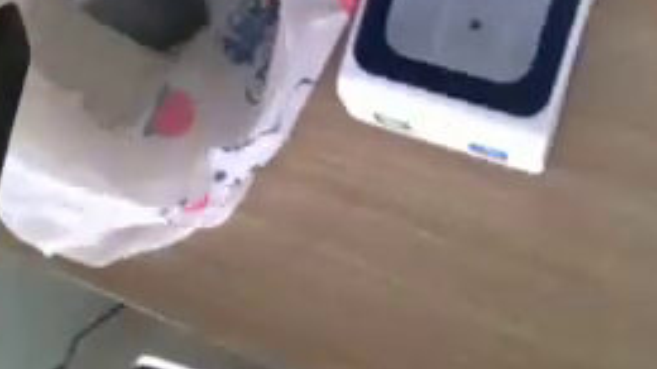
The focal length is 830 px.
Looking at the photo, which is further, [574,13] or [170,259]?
[170,259]

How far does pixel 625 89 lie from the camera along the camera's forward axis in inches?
15.19

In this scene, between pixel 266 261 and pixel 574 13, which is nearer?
pixel 574 13

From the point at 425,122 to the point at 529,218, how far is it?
0.070 metres

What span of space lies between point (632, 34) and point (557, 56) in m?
0.077

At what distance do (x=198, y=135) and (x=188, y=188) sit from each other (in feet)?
0.257

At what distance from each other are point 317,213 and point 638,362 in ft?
0.511

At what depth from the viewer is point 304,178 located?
0.415 metres

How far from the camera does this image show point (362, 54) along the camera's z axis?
0.352 m

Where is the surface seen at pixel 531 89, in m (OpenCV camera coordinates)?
(0.081, -0.039, 0.334)

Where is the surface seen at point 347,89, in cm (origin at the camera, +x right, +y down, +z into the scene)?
(0.8, -4.2, 36.2)

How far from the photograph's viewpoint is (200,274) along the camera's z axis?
422mm

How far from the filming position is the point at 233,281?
1.373 ft

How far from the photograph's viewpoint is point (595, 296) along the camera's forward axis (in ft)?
1.254

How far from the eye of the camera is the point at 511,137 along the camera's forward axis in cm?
34.2

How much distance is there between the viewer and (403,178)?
405 millimetres

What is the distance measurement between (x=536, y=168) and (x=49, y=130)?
233mm

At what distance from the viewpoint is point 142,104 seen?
430 millimetres

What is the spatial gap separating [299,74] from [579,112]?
0.137 meters

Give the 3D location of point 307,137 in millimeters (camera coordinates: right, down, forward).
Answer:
(-11, -24, 416)
